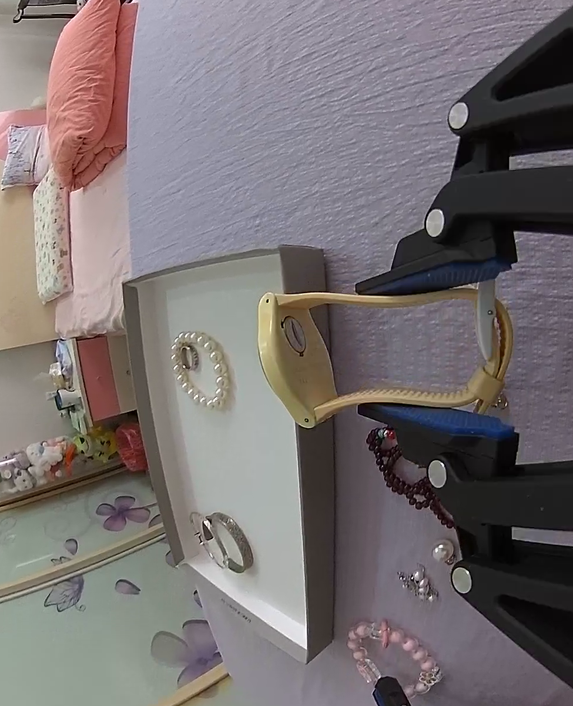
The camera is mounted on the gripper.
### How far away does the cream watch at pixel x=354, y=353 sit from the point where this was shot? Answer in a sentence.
Looking through the camera, the cream watch at pixel x=354, y=353 is about 194 millimeters away.

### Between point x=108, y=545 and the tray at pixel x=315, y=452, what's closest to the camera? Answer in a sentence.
Between point x=108, y=545 and the tray at pixel x=315, y=452, the one closer to the camera is the tray at pixel x=315, y=452.

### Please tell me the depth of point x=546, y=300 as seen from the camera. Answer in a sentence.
The scene depth at point x=546, y=300 is 122 millimeters.

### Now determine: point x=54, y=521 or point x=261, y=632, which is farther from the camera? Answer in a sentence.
As for point x=54, y=521 and point x=261, y=632, the farther away is point x=54, y=521.

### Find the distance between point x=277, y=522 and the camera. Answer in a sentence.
From the lens, point x=277, y=522 is about 266 millimeters away.

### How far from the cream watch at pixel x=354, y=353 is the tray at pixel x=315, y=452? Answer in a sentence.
The actual distance between the tray at pixel x=315, y=452 and the cream watch at pixel x=354, y=353 is close to 59 millimeters.

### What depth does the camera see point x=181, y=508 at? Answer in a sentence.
The camera sees point x=181, y=508 at a depth of 360 millimeters.

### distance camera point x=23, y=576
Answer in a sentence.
The photo places point x=23, y=576 at a depth of 985 millimeters.

